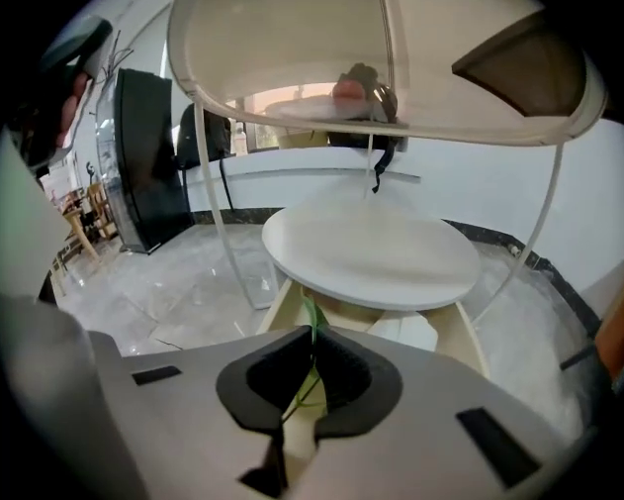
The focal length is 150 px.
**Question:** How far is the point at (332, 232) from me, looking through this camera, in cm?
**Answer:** 26.5 cm

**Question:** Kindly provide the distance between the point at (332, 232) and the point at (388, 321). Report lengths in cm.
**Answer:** 16.8 cm

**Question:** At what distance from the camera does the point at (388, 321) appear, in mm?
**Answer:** 171 mm

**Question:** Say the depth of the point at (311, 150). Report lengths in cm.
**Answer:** 61.4 cm

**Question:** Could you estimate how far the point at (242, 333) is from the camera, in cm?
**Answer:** 30.3 cm

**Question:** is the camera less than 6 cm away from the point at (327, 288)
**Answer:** no

